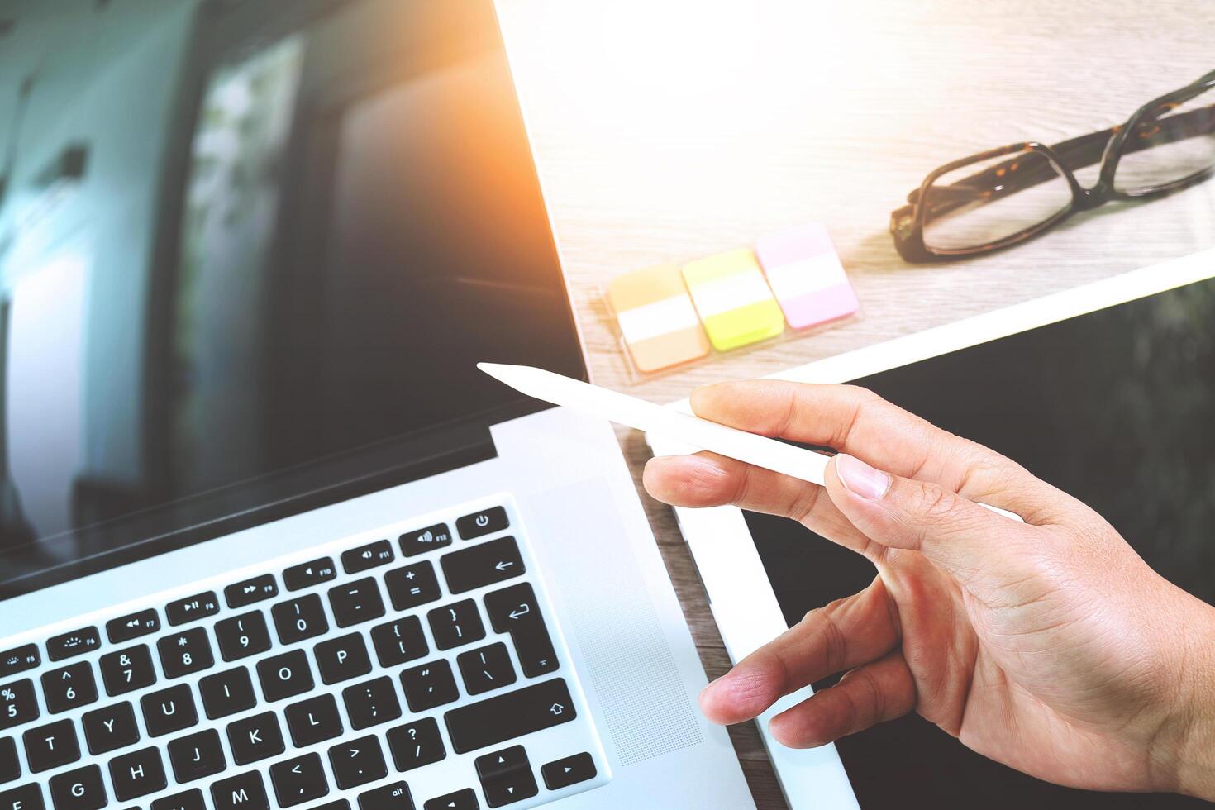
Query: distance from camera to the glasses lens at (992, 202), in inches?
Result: From the lens, the glasses lens at (992, 202) is about 16.4 inches away.
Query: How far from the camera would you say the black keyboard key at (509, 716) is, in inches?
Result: From the look of it, the black keyboard key at (509, 716) is 13.9 inches from the camera.
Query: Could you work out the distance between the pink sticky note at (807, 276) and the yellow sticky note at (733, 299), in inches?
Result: The actual distance between the pink sticky note at (807, 276) and the yellow sticky note at (733, 299) is close to 1.1 inches.
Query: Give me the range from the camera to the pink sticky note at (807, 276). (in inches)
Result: The depth at the pink sticky note at (807, 276) is 15.9 inches.
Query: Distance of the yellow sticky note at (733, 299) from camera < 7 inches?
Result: No
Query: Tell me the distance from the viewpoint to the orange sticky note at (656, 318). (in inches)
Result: The depth of the orange sticky note at (656, 318) is 15.9 inches.
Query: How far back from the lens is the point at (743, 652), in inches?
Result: From the lens, the point at (743, 652) is about 14.6 inches away.
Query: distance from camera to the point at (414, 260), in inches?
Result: The camera's distance to the point at (414, 260) comes out to 15.5 inches.
